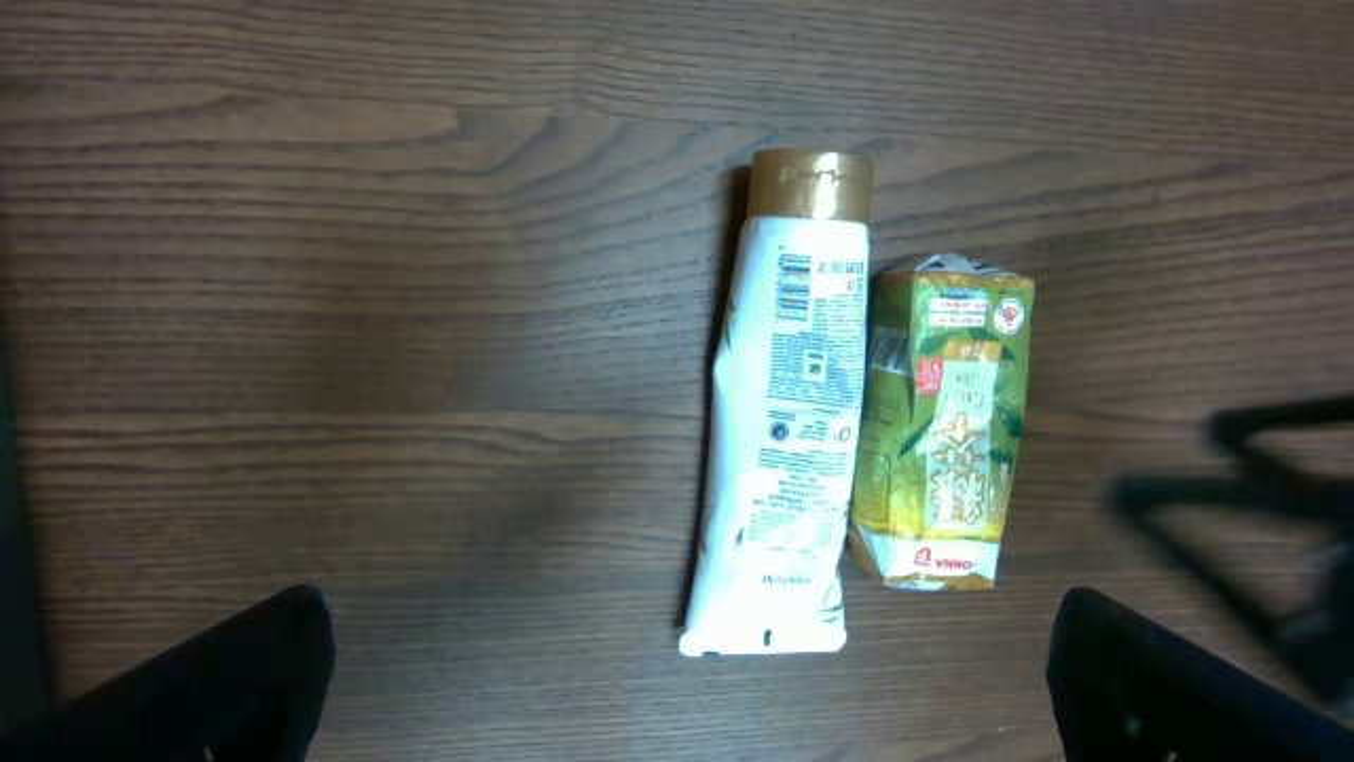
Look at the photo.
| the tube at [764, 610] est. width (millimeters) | 58 |
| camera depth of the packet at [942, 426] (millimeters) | 259 |
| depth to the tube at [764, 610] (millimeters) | 286 |
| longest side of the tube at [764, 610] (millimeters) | 204 |
